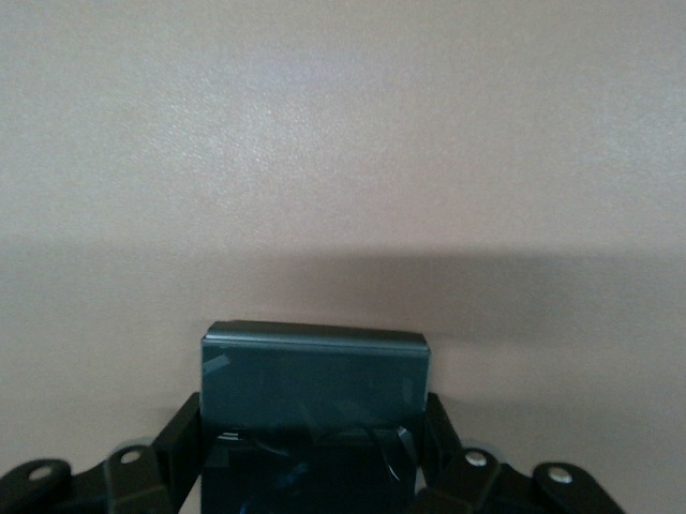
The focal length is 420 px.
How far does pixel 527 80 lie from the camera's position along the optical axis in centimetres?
13.4

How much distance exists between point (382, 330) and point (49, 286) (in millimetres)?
120

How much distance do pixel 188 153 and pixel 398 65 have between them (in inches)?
3.00

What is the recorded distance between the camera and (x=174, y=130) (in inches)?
5.52

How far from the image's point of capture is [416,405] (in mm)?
131

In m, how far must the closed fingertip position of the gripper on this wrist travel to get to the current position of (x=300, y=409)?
0.036

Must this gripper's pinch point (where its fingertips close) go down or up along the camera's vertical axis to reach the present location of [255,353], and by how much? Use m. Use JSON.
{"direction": "up", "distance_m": 0.030}

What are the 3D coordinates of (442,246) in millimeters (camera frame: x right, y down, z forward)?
(33, -4, 141)

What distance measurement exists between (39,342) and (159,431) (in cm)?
5.4

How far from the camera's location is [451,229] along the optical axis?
0.460 ft

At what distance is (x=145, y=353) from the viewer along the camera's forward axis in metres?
0.149

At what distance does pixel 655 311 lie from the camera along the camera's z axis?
0.140 m

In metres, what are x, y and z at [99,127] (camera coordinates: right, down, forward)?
(-0.085, -0.045, 0.141)

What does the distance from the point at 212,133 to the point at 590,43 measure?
0.415 ft

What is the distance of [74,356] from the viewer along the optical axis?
15.0 cm

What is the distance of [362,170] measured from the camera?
13.9 centimetres

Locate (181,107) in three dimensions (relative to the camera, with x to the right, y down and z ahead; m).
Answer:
(-0.055, -0.051, 0.139)

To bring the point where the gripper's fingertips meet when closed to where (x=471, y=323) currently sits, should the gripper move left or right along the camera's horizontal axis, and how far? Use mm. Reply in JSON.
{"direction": "right", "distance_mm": 54}

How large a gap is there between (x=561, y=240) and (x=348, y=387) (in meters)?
0.086

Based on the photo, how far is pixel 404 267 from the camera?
14.2 centimetres

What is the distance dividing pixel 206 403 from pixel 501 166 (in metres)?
0.122

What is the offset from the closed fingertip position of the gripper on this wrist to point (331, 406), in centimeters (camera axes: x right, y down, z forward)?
(0.6, -1.3, -3.4)
